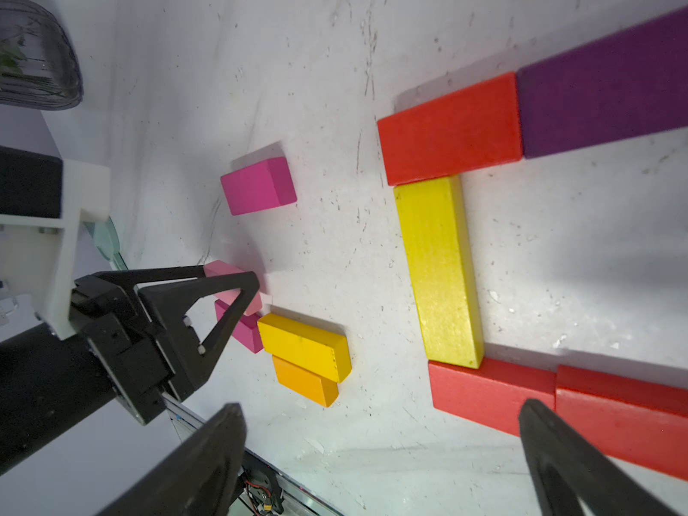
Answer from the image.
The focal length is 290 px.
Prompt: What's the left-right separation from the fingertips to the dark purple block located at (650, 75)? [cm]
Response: 7.7 cm to the right

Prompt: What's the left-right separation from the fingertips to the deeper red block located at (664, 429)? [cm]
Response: 10.6 cm to the right

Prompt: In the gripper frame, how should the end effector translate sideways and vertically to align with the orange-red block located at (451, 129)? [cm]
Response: 2.8 cm to the right, 7.7 cm up

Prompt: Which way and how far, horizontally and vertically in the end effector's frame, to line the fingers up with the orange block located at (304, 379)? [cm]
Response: 6.3 cm to the left, 10.6 cm down

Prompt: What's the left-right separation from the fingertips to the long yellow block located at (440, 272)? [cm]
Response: 2.9 cm to the right

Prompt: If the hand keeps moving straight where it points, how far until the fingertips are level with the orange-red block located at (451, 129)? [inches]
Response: 2.5 in

